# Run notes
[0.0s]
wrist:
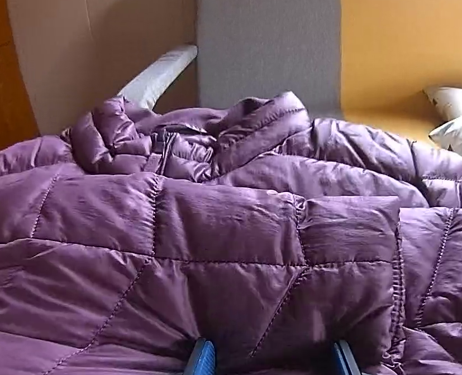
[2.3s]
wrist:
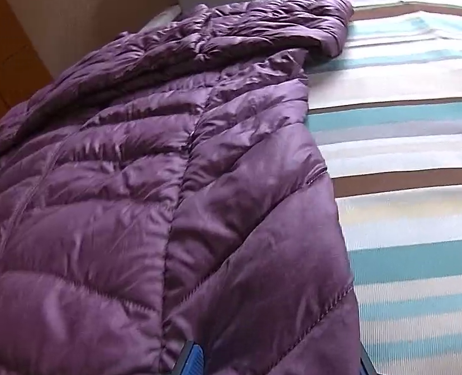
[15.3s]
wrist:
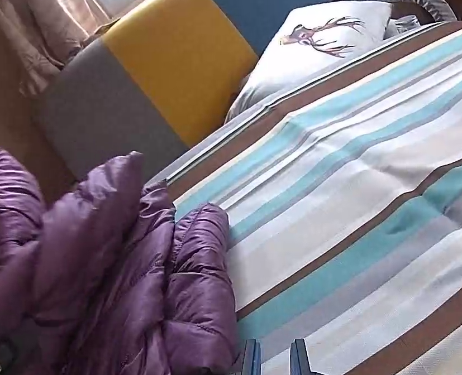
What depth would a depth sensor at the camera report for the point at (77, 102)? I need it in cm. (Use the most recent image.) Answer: approx. 109.4 cm
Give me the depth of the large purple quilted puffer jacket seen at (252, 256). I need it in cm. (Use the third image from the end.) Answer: approx. 11.9 cm
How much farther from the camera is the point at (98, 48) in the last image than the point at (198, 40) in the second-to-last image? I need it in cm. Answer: 73.1 cm
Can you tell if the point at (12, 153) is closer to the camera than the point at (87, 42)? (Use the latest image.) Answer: no
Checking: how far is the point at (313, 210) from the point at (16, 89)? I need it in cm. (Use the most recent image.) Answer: approx. 147.4 cm
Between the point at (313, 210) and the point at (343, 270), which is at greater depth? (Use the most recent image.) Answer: the point at (313, 210)
